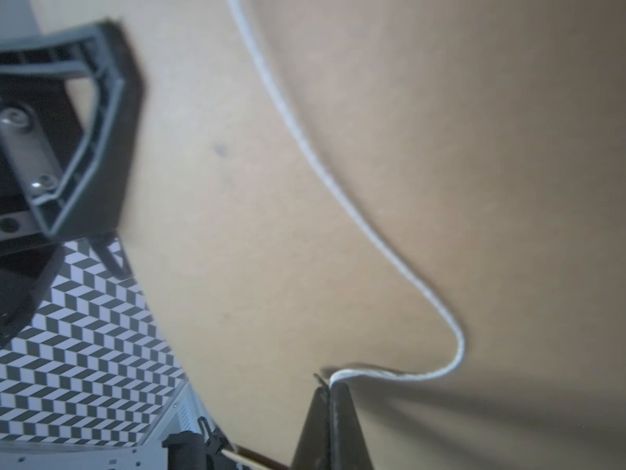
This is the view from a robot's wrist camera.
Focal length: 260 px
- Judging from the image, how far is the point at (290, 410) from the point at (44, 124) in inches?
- 5.7 inches.
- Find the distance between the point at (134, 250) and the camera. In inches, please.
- 4.5 inches.
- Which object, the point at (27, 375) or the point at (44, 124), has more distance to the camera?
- The point at (27, 375).
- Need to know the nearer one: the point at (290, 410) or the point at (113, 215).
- The point at (113, 215).
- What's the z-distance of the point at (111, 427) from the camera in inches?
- 23.3 inches.
